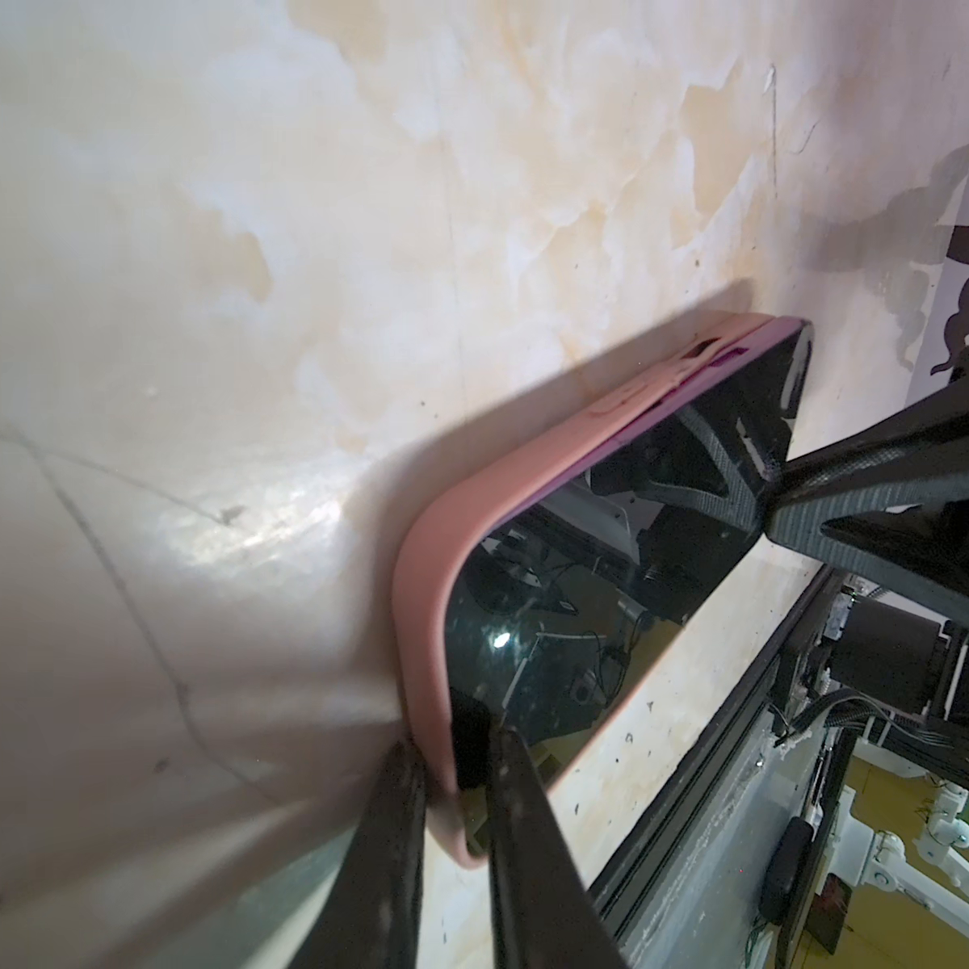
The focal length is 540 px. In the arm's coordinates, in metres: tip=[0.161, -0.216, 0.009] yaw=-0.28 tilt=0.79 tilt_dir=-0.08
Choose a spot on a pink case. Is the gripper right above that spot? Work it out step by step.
Pink case: at (425, 588)
Where the gripper would land: (446, 775)
Gap right in the image ≈ -0.004 m
Gap up in the image ≈ 0.037 m
Image right, in the arm's axes = (cos(yaw), sin(yaw)) = (cos(-0.28), sin(-0.28)) = (0.961, -0.276)
Image up, in the arm's axes = (-sin(yaw), cos(yaw)) = (0.276, 0.961)
Move = gap right × image right + gap up × image up = -0.004 × (0.961, -0.276) + 0.037 × (0.276, 0.961) = (0.006, 0.037) m
Goal = tip + move = (0.161, -0.216) + (0.006, 0.037) = (0.167, -0.179) m
Distance to move = √(0.006² + 0.037²) = 0.037 m
Lined up (within 0.02 m)? 0.037 ≥ 0.02, so no
